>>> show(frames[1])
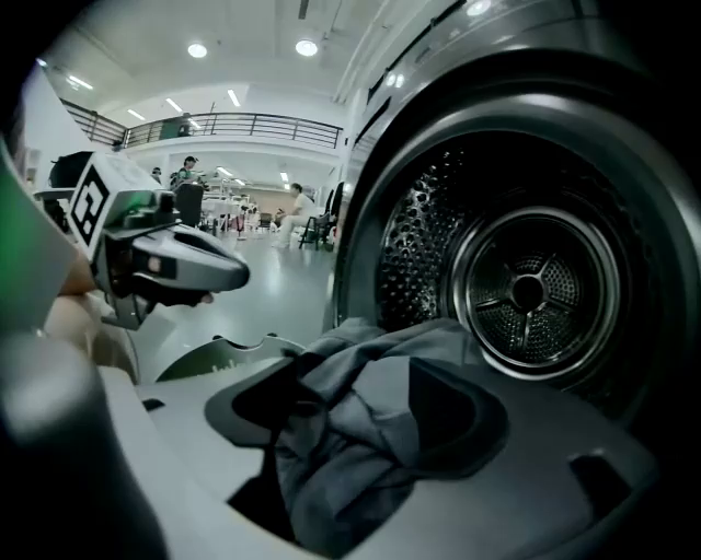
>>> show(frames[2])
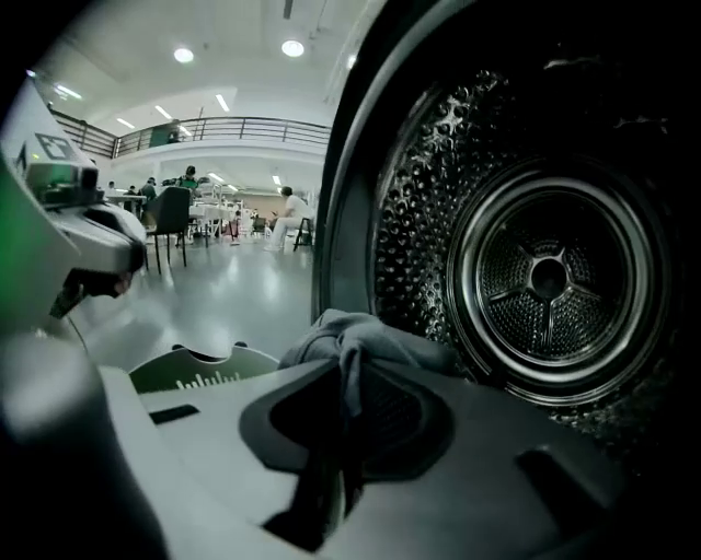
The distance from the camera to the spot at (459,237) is 0.44 m.
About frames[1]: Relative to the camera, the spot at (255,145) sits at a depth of 3.57 m.
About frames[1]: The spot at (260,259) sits 2.09 m from the camera.
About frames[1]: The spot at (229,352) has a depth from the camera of 0.30 m.
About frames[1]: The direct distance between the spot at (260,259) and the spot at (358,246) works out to 2.17 m.
